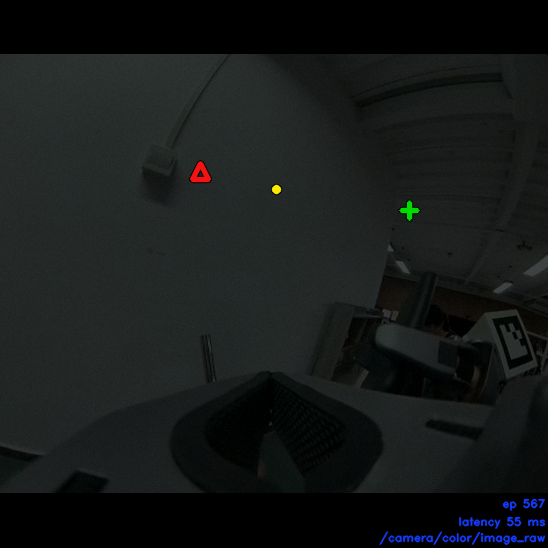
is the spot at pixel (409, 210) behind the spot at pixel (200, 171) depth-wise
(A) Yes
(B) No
A
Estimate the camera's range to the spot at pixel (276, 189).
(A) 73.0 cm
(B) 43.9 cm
A
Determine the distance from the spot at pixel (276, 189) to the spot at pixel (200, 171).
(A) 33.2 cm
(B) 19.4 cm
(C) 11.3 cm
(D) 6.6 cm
A
